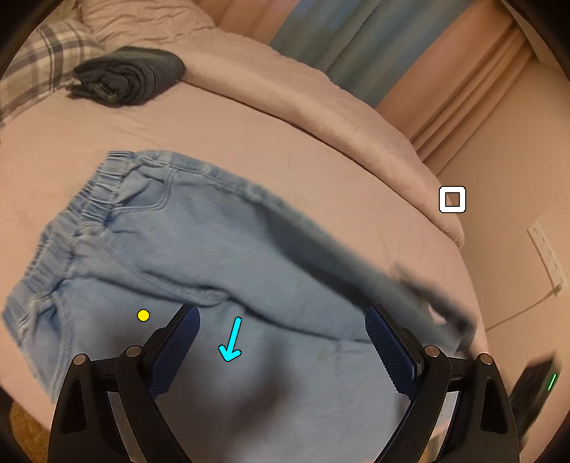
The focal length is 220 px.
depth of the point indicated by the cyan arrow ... 0.156 m
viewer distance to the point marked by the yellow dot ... 0.140 m
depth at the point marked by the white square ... 1.190 m
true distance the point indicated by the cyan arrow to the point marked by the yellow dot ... 0.076 m
